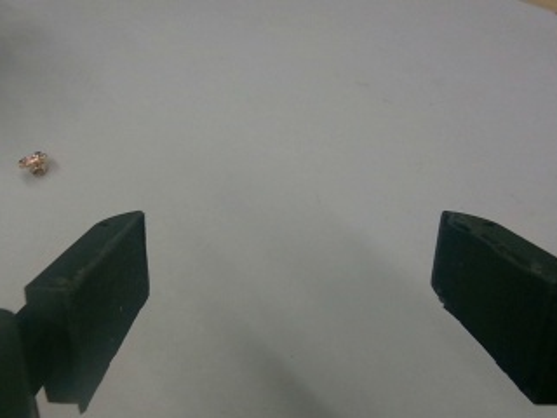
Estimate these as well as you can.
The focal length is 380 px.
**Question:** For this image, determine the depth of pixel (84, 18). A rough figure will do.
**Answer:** Roughly 32 cm.

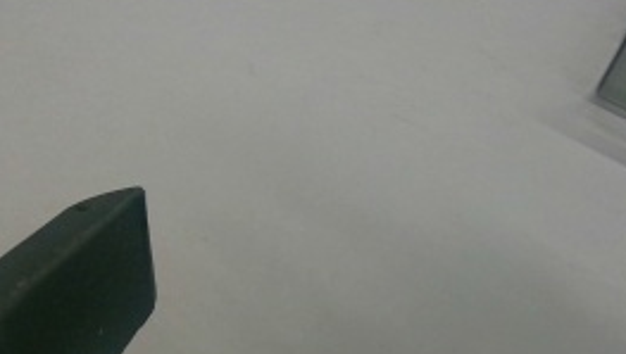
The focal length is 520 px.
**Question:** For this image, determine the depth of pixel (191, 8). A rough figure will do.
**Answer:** Roughly 26 cm.

